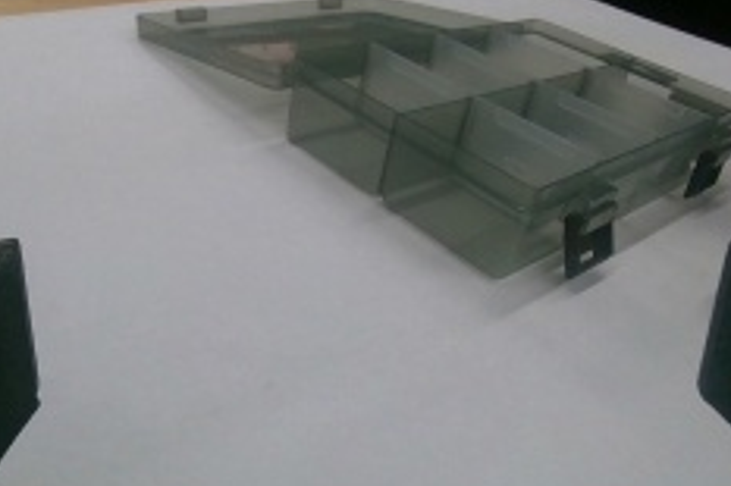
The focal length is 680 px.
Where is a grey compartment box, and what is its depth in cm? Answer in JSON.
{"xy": [512, 133], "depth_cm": 27.9}
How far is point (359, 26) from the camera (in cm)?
45.9
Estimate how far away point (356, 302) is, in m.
0.232
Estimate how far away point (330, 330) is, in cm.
21.9
